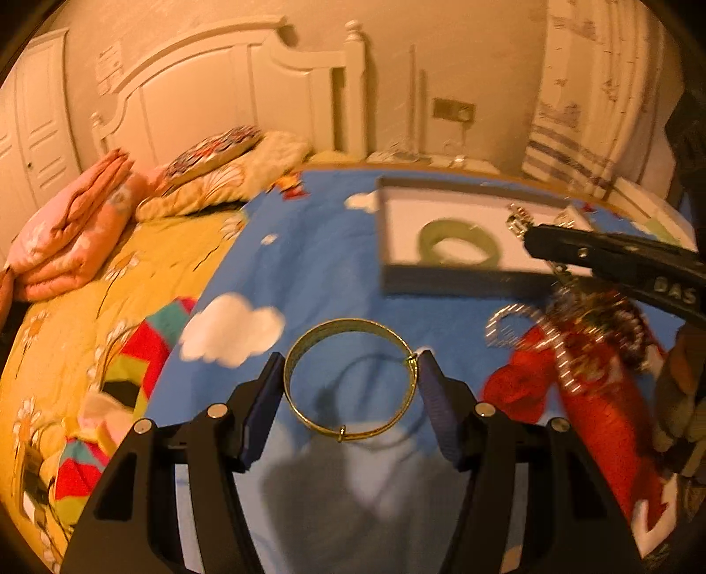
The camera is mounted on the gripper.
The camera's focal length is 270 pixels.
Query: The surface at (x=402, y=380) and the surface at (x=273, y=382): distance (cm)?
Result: 8.6 cm
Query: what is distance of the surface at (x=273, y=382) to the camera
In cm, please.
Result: 9.7 cm
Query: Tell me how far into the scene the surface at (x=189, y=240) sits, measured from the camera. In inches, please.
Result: 23.9 in
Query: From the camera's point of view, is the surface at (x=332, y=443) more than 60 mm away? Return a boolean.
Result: true
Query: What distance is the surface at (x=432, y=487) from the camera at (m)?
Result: 0.107 m
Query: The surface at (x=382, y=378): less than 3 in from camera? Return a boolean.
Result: false
